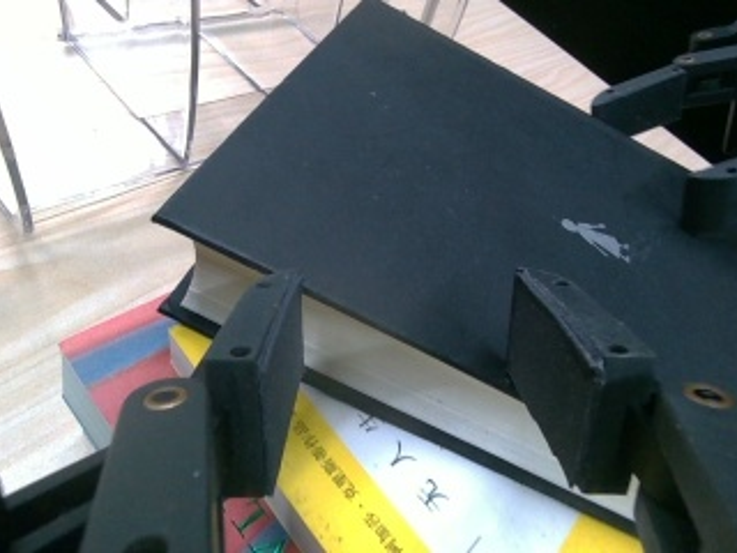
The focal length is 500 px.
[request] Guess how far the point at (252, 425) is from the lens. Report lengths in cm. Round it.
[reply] 7 cm
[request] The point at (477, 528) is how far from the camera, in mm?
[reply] 128 mm
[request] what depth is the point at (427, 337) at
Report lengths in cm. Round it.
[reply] 10 cm
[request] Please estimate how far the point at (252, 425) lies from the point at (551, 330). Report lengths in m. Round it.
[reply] 0.05 m
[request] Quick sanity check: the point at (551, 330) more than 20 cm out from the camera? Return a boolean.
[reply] False
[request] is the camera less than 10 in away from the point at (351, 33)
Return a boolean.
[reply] True
